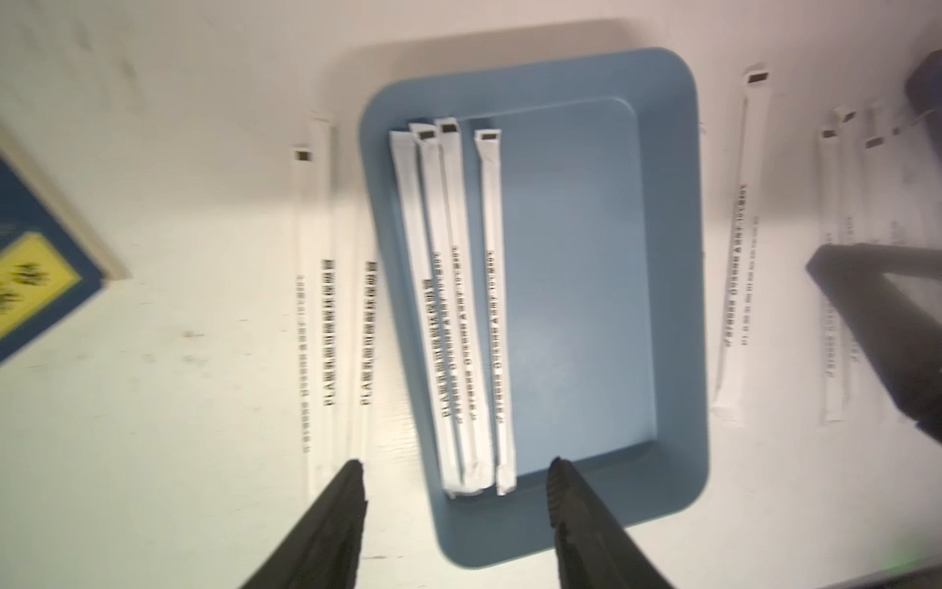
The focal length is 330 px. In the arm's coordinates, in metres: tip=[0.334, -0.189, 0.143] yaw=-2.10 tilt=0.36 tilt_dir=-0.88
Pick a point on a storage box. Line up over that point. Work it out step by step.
Storage box: pixel (576, 285)
Where the gripper would land: (441, 344)
Error right in the picture ~ 0.094 m
Error up in the picture ~ 0.036 m
Picture right, in the arm's axes = (cos(yaw), sin(yaw)) = (cos(-2.10), sin(-2.10)) = (-0.505, -0.863)
Picture up, in the arm's axes = (-sin(yaw), cos(yaw)) = (0.863, -0.505)
Move = error right * picture right + error up * picture up = 0.094 * (-0.505, -0.863) + 0.036 * (0.863, -0.505) = (-0.016, -0.099) m
Goal = tip + move = (0.334, -0.189) + (-0.016, -0.099) = (0.318, -0.288) m
Distance to move = sqrt((-0.016)**2 + (-0.099)**2) = 0.100 m
Lined up already (within 0.02 m)? 0.100 >= 0.02, so no
